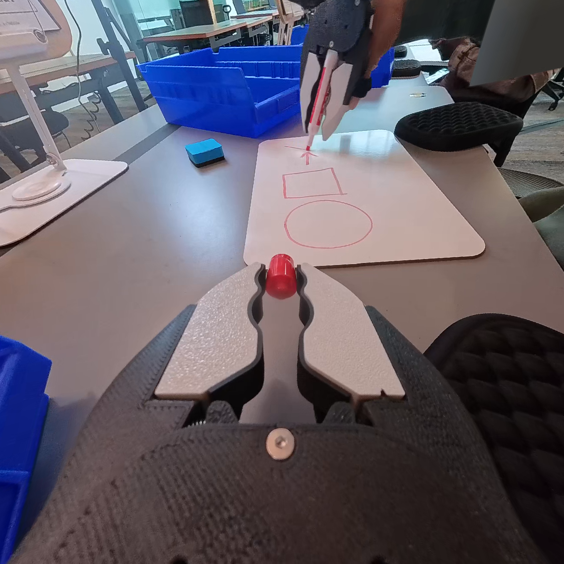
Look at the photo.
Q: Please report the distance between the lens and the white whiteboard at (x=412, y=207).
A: Approximately 267 millimetres
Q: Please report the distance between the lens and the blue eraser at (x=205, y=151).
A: Approximately 375 millimetres
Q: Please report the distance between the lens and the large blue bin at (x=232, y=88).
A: Approximately 393 millimetres
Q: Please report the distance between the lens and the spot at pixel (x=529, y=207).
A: Approximately 268 millimetres
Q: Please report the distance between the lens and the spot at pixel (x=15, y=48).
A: Approximately 271 millimetres
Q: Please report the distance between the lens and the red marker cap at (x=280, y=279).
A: Approximately 129 millimetres
